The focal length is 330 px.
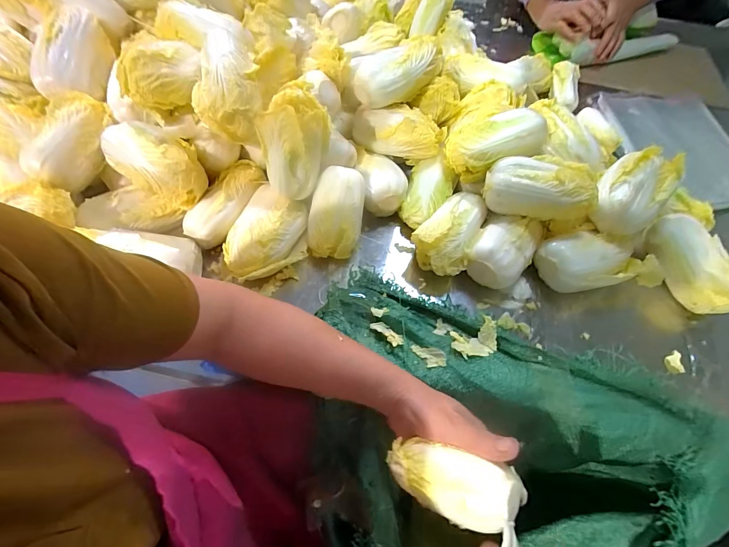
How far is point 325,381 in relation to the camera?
1.093 feet

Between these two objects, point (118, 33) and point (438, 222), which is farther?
point (118, 33)

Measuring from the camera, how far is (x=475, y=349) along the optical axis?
391 mm

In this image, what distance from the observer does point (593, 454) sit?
36.0 cm

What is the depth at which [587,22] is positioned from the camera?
2.296 ft

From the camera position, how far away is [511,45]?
2.676 feet

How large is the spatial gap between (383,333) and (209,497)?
0.26 meters

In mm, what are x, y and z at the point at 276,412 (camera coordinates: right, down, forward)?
(-119, 188, 446)

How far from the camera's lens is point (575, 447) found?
14.11 inches

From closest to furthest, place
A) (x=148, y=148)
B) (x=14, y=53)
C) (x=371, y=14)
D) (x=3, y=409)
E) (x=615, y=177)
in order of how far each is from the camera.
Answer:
(x=3, y=409) < (x=148, y=148) < (x=615, y=177) < (x=14, y=53) < (x=371, y=14)

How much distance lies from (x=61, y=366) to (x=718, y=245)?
26.58 inches

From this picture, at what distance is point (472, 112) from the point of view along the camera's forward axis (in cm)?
49.7

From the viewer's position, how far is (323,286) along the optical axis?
442mm

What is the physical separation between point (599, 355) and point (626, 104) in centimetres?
62.3

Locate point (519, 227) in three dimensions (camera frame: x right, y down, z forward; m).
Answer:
(0.201, -0.059, 0.427)

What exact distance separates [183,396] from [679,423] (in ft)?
1.91

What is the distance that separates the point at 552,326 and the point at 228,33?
0.56 meters

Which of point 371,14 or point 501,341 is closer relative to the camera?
point 501,341

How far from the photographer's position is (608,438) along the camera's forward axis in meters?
0.35

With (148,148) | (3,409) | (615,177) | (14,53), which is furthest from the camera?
(14,53)

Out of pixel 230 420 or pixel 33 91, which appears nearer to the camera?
pixel 230 420

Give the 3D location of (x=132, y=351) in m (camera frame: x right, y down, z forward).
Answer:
(-0.177, 0.060, 0.252)

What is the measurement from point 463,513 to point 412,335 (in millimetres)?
187
